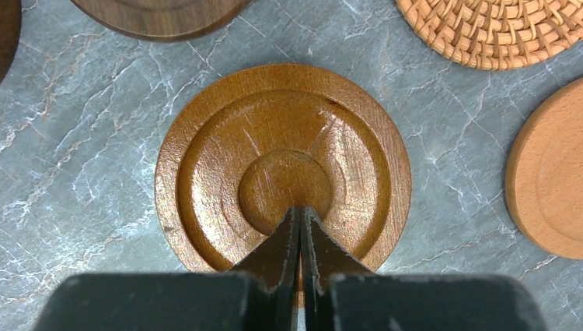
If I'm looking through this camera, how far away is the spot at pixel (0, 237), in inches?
6.1 in

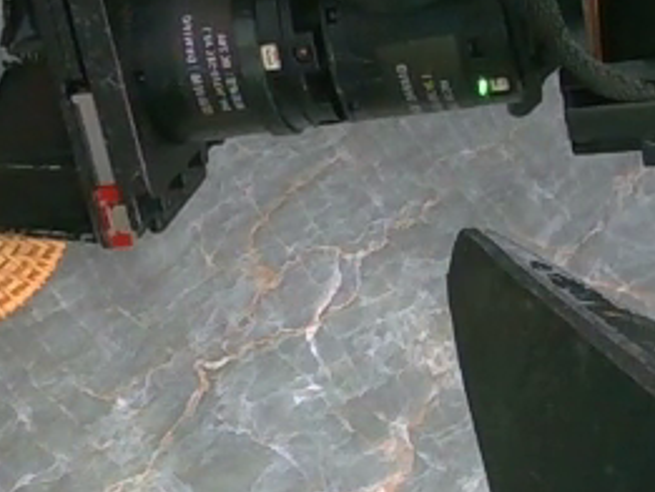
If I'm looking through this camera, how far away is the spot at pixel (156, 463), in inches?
15.5 in

